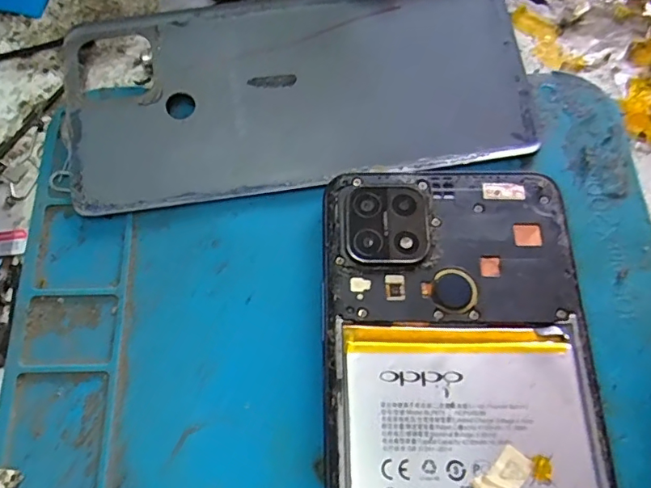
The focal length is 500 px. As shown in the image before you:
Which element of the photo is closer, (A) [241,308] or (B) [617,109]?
(A) [241,308]

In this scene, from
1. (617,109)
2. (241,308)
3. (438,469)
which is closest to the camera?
(438,469)

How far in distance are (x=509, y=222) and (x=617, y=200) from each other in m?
0.041

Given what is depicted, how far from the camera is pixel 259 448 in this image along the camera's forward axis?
134 millimetres

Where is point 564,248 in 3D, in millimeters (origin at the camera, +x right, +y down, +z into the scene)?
(71, 2, 153)

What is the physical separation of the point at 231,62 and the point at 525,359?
0.136m

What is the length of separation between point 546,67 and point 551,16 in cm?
2.5

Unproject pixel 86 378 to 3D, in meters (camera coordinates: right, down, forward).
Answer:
(-0.070, 0.039, 0.139)

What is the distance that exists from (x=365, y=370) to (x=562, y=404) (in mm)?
53

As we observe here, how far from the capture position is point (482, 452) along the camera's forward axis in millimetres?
129

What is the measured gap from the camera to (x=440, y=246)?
0.151 m

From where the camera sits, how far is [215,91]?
17.4 cm

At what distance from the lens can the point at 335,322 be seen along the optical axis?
0.466 feet

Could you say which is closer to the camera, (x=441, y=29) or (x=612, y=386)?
(x=612, y=386)

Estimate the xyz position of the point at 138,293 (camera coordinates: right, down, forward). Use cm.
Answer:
(-5.8, 1.5, 15.0)

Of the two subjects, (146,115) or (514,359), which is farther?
(146,115)

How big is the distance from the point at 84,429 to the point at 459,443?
0.103 metres

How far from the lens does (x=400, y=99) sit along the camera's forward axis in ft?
0.593

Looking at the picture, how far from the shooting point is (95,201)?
15.9cm

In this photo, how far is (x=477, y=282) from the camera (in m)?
0.148

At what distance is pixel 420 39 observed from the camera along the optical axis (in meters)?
0.185

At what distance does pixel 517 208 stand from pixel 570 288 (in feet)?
0.093

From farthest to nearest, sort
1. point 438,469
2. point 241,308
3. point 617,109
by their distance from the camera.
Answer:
point 617,109
point 241,308
point 438,469
